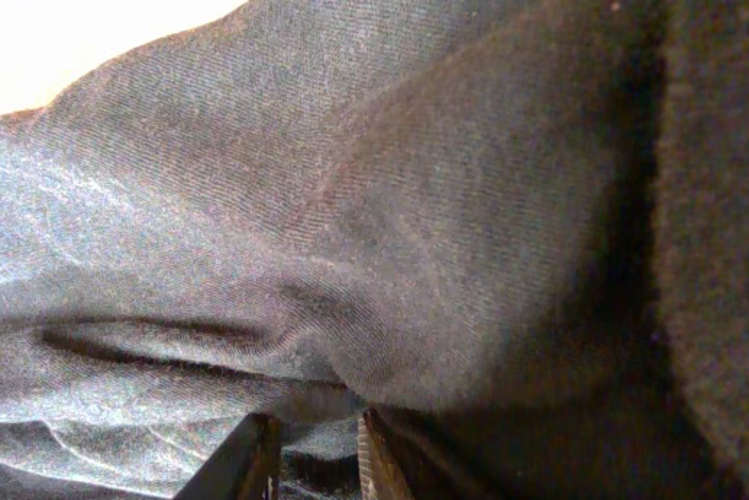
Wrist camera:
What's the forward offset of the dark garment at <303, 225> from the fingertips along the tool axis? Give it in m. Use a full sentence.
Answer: For the fingertips to be even with the dark garment at <303, 225>, the arm must advance 0.006 m.
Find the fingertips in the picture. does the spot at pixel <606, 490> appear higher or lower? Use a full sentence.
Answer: In the picture, the spot at pixel <606, 490> appears lower than the fingertips.
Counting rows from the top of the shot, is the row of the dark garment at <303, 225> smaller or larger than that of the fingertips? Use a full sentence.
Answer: The row number is smaller for the dark garment at <303, 225>.
